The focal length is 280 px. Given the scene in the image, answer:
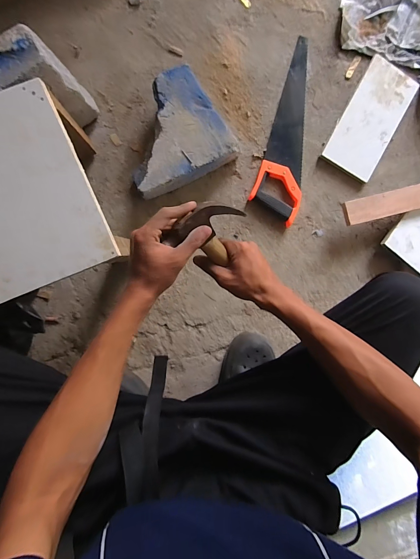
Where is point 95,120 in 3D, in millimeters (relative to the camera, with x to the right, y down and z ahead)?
(-258, -360, 627)

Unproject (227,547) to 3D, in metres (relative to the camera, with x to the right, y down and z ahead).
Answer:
(0.017, 0.250, 0.268)

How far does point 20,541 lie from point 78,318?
0.459 meters

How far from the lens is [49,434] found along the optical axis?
0.300 metres

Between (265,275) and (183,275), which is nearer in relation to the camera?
(265,275)

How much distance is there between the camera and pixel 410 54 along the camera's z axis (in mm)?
664

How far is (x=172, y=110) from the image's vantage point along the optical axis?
57.1cm

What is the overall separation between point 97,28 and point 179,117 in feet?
0.980

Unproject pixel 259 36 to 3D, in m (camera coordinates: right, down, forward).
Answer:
(0.115, -0.570, 0.640)

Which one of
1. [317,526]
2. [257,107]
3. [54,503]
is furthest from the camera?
[257,107]

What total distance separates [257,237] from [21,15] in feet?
2.298

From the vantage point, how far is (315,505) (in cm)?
39.3

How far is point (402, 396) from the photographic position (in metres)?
0.323

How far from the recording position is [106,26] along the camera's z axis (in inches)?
24.40

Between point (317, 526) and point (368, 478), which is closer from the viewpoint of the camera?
point (317, 526)

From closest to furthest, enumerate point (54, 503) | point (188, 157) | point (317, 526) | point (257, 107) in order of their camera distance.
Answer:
point (54, 503) < point (317, 526) < point (188, 157) < point (257, 107)

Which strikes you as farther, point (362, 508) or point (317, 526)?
point (362, 508)

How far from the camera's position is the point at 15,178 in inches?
16.89

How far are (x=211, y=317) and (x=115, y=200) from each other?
357 millimetres

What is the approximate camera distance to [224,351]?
2.300ft

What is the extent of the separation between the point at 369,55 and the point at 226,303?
691 mm

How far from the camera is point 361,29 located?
2.125ft

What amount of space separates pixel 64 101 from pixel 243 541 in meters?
0.690
